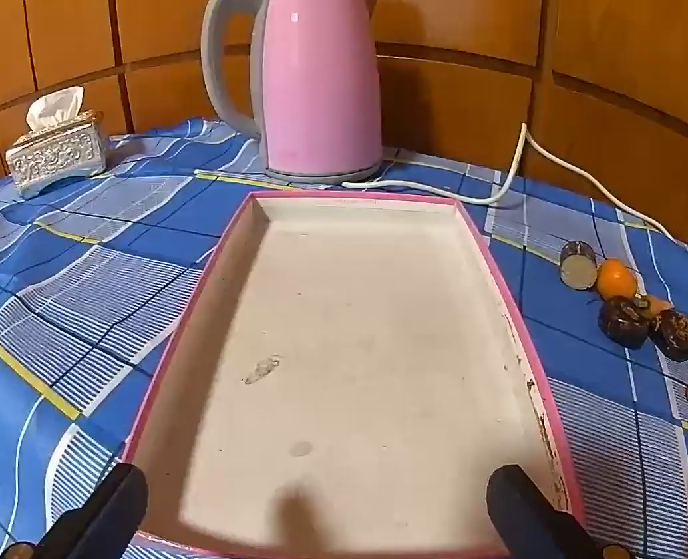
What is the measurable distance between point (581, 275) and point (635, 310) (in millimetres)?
58

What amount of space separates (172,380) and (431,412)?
13.4cm

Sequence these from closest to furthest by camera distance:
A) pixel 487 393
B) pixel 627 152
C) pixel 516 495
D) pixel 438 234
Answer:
1. pixel 516 495
2. pixel 487 393
3. pixel 438 234
4. pixel 627 152

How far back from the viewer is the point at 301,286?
0.946ft

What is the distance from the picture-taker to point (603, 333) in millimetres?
271

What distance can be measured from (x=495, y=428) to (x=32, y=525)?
281 millimetres

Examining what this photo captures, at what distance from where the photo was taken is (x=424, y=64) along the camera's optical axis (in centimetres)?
51.3

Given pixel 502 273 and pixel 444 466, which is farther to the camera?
pixel 502 273

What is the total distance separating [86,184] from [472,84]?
58.1cm

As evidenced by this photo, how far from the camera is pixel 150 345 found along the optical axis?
0.24 metres

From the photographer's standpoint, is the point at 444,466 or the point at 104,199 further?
the point at 104,199

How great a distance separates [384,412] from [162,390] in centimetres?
11.1

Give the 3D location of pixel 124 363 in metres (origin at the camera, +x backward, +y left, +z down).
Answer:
(-0.221, 0.135, 0.048)

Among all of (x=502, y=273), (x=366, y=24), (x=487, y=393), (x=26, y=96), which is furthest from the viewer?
(x=26, y=96)

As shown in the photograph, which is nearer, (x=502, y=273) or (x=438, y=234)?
(x=502, y=273)

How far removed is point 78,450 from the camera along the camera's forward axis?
0.556ft

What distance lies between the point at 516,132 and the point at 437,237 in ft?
0.94

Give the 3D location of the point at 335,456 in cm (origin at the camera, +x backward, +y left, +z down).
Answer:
(-17.6, 0.4, 8.1)

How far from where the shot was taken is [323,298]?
277mm

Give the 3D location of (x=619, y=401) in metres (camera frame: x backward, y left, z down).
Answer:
(-0.214, -0.182, 0.070)

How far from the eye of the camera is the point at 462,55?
0.49 metres

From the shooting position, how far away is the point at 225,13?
0.35 meters

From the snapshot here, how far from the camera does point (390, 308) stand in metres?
0.27
